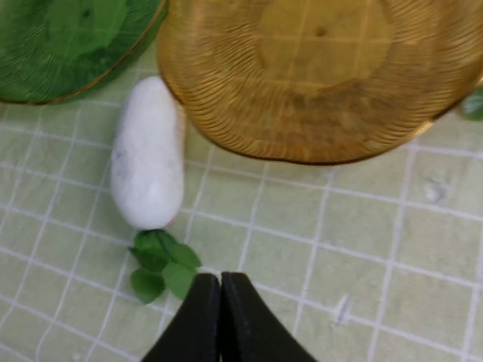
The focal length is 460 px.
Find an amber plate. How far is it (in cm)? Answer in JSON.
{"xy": [310, 81], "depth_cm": 36.0}
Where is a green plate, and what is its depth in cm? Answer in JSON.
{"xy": [51, 47], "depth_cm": 48.9}
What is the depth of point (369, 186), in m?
0.324
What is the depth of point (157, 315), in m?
0.350
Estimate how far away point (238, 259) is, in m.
0.336
